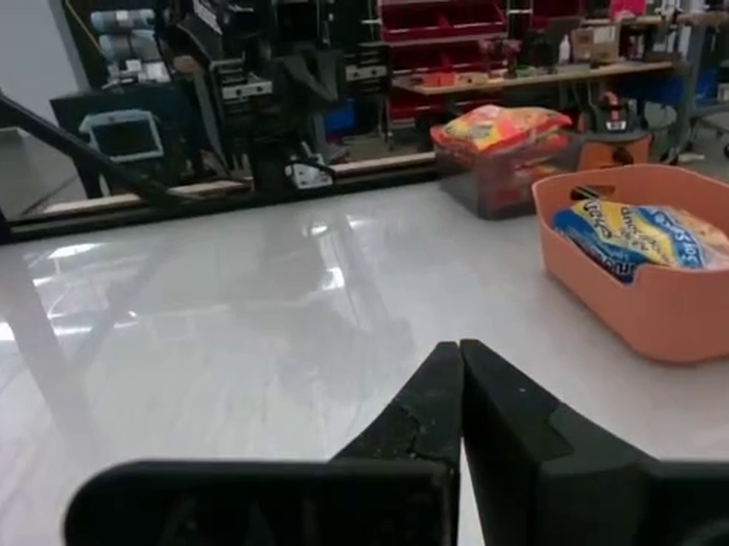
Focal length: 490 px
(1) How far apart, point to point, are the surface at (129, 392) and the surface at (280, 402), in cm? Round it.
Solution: ~11 cm
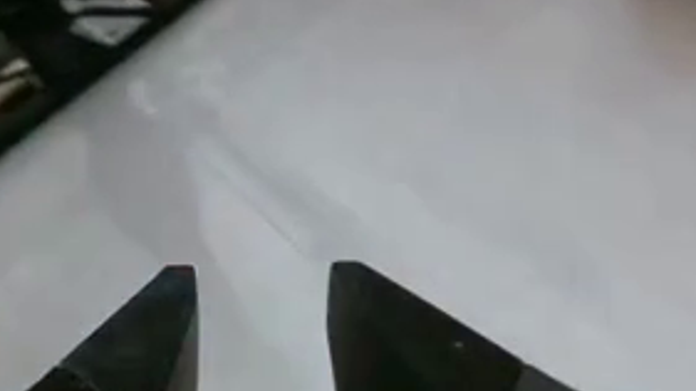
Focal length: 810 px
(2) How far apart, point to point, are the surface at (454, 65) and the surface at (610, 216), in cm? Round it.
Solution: ~14 cm
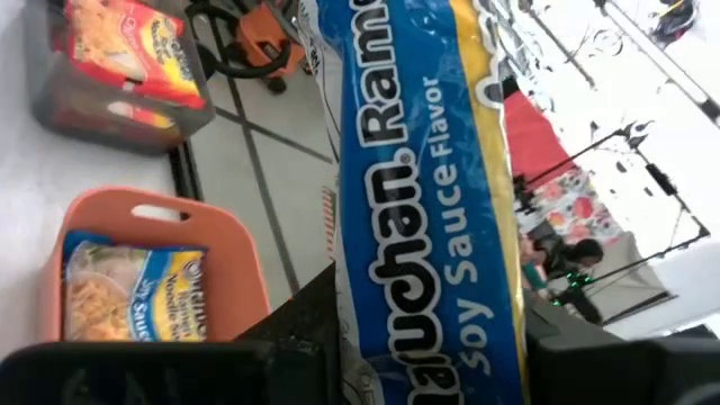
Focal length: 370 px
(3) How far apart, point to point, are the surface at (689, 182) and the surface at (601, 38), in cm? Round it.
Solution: ~145 cm
